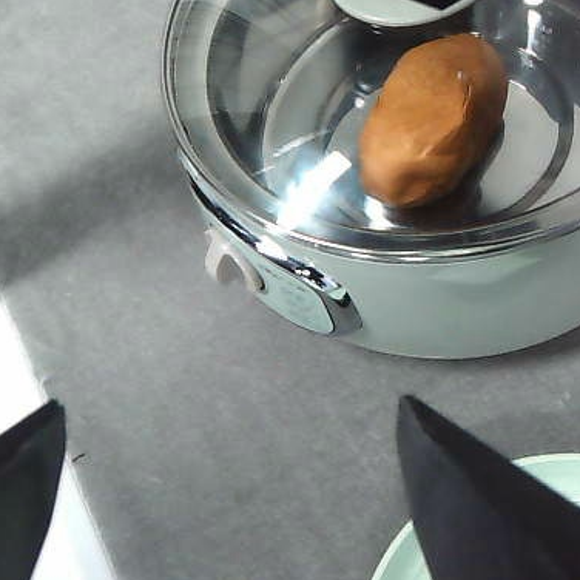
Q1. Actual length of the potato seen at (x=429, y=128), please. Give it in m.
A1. approximately 0.089 m

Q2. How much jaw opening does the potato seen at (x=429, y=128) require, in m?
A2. approximately 0.058 m

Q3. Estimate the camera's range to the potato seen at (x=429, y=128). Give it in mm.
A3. approximately 316 mm

